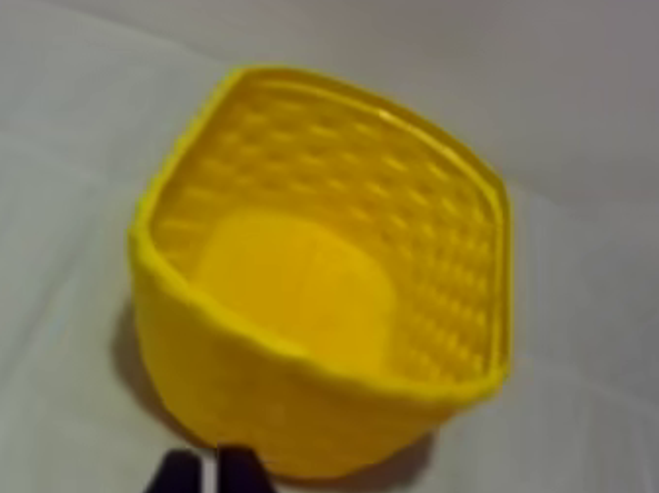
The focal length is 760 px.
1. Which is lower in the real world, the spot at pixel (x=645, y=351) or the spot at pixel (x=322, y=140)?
the spot at pixel (x=645, y=351)
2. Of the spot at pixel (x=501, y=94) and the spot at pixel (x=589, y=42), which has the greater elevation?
the spot at pixel (x=589, y=42)
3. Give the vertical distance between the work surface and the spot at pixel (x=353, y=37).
56 mm
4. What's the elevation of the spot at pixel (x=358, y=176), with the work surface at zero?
51 mm
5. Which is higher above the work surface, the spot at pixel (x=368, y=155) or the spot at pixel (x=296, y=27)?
the spot at pixel (x=368, y=155)
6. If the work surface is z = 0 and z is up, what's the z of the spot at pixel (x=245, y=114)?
79 mm
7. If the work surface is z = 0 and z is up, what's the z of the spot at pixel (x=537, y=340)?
0 mm
